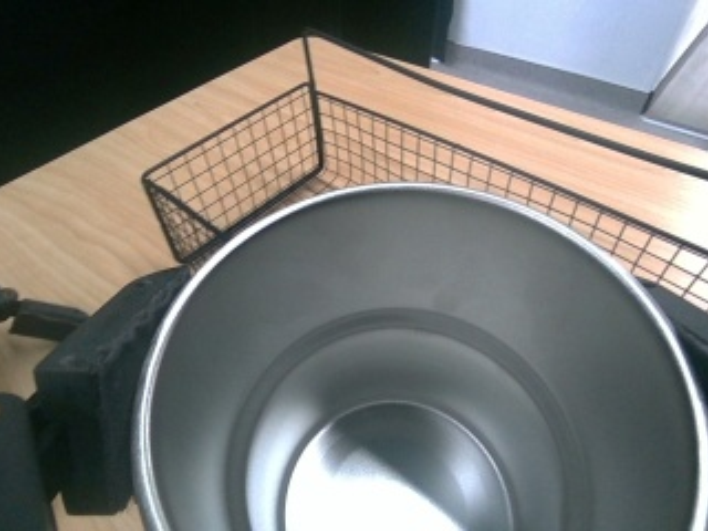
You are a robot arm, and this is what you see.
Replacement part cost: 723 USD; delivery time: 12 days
Input: What distance is pixel column 432, row 445 from the camera at? No need to be exact. Reply in plain English.
Output: Depth: 10 centimeters.
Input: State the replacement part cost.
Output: 723 USD
Input: From this vantage point, how far off is pixel column 430, row 32? No need to be exact. Reply in plain English.
Output: Pixel column 430, row 32 sits about 132 centimeters away.
Input: Please determine whether the steel cup at column 419, row 366 is closer to the camera than pixel column 463, row 109. (Y/N)
Output: Y.
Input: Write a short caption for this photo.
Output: Steel cup above a wire basket
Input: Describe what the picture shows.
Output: A round, shiny metal cup is seen from above between black gripper parts, with a black wire-mesh basket behind it on a light wood surface.
